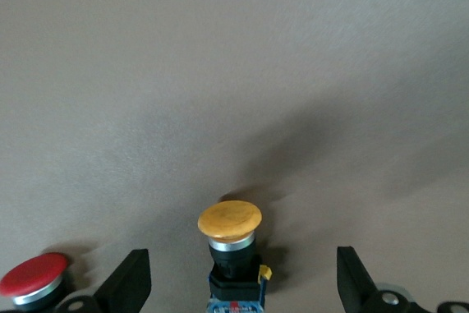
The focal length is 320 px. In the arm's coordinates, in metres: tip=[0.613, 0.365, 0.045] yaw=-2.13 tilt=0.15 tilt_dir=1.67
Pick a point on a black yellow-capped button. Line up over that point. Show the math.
Black yellow-capped button: at (229, 220)
Spot straight below the gripper: (250, 230)
Error right in the image: about -0.014 m
Error up in the image: about 0.003 m
Image right, in the arm's axes = (cos(yaw), sin(yaw)) = (cos(-2.13), sin(-2.13)) = (-0.531, -0.848)
Image up, in the arm's axes = (-sin(yaw), cos(yaw)) = (0.848, -0.531)
Move = error right * image right + error up * image up = -0.014 * (-0.531, -0.848) + 0.003 * (0.848, -0.531) = (0.010, 0.010) m
Goal = tip + move = (0.613, 0.365) + (0.010, 0.010) = (0.623, 0.375) m
Distance to move = sqrt(0.010^2 + 0.010^2) = 0.014 m
Lined up already (within 0.02 m)? 0.014 < 0.02, so yes
